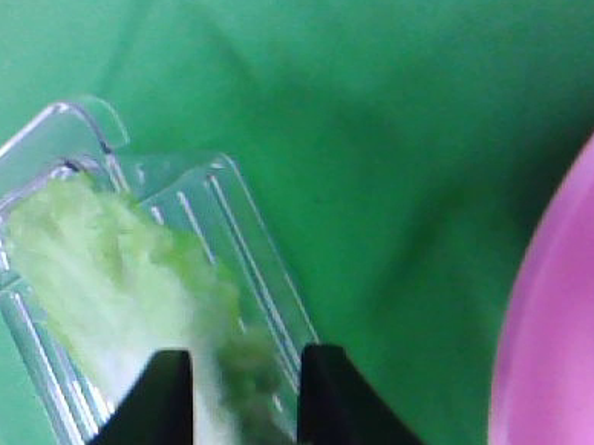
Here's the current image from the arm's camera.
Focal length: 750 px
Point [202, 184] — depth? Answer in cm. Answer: about 19 cm
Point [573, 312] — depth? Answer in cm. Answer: about 12 cm
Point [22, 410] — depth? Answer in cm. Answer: about 26 cm
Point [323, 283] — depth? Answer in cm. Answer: about 18 cm
